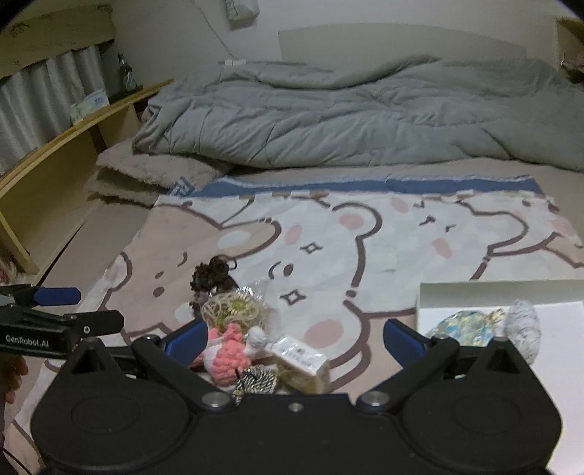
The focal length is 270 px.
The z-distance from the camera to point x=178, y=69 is 102.6 cm.
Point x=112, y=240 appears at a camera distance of 61.7 cm.
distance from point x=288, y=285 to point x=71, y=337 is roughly 30.6 cm
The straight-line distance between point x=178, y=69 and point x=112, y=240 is 96.9 cm.
